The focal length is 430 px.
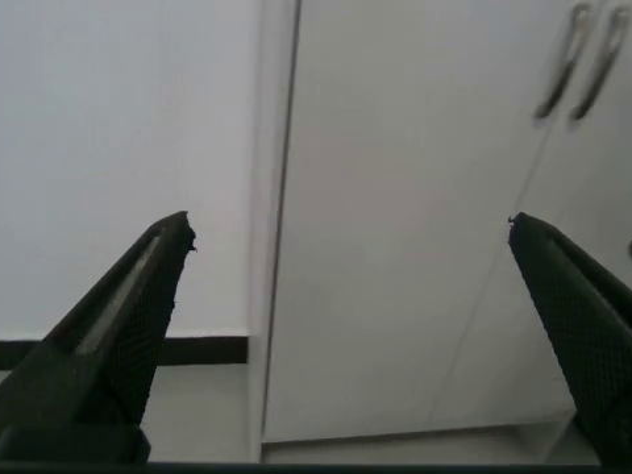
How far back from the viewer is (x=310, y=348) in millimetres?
451

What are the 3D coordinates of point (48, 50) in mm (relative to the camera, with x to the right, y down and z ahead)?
(-306, -212, 483)

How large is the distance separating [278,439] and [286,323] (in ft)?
0.671

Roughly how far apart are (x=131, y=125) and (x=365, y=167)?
0.345m

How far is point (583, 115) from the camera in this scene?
0.366 meters

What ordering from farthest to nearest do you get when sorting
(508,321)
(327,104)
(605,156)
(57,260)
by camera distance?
(57,260), (508,321), (605,156), (327,104)

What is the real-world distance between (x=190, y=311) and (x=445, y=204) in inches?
18.78

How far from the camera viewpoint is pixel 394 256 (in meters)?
0.406

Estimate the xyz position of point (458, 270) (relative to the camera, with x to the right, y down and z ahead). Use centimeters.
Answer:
(14.5, 3.5, 43.4)

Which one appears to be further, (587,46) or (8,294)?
(8,294)

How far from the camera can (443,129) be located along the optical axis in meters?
0.347

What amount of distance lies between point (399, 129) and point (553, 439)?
64.7 cm

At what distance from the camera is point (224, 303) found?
2.308 ft

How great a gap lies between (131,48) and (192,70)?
0.072 m

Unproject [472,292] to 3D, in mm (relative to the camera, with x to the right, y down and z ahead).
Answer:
(167, 60, 456)

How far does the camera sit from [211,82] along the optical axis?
1.748 ft

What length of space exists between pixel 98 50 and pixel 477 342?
56.2 cm

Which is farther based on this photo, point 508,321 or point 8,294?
point 8,294

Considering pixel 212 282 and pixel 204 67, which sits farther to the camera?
pixel 212 282

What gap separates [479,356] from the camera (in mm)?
520

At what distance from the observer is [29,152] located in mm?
531

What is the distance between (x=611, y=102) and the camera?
0.364 meters

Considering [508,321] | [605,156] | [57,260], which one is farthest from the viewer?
[57,260]
